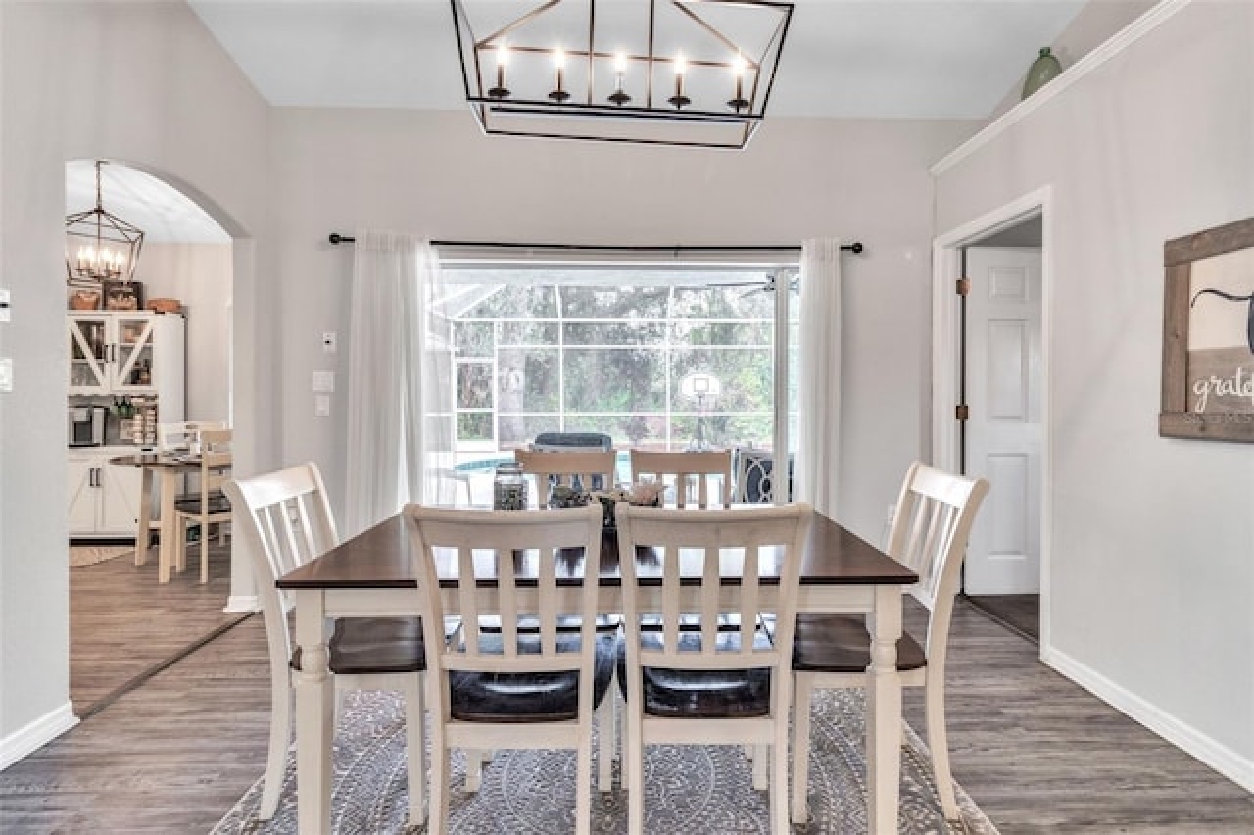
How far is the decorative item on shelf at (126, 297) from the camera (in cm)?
544.5
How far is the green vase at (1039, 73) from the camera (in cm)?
324.4
